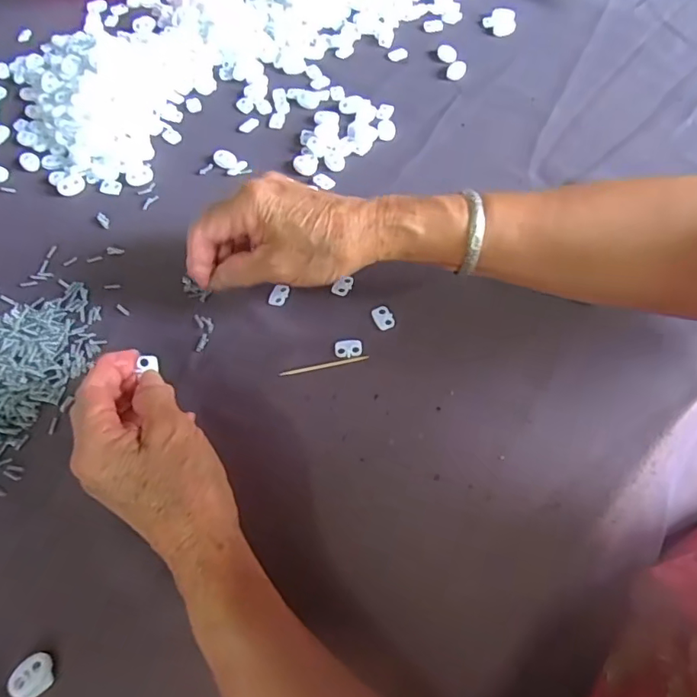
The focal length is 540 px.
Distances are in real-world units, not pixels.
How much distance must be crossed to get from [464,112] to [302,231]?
259mm

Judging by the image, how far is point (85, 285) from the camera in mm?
418

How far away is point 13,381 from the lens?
36.8 cm

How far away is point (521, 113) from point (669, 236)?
246mm

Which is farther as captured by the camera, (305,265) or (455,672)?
(305,265)

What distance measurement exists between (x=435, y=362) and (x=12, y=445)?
0.941 feet

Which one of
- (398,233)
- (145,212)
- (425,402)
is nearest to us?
(398,233)

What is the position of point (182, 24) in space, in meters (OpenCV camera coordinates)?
(-0.177, -0.346, 0.571)

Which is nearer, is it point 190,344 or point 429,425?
point 429,425

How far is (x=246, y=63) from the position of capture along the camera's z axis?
541 mm

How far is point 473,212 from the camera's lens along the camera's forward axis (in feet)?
1.032

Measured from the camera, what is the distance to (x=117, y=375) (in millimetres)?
315

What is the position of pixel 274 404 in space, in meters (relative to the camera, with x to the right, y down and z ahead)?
(-0.050, 0.038, 0.360)

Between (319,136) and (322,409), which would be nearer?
(322,409)

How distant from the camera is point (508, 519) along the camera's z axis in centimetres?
30.8

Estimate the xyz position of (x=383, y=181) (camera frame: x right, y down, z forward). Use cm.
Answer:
(3.0, -14.4, 46.5)

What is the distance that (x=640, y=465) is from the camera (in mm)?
322

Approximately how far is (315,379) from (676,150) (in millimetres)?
356

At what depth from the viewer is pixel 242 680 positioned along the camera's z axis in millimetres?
237

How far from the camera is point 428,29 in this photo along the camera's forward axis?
1.840 ft

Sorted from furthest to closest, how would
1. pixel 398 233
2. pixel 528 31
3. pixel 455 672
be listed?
pixel 528 31 > pixel 398 233 > pixel 455 672

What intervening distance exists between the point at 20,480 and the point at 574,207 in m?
0.380

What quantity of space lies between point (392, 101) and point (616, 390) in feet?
1.092
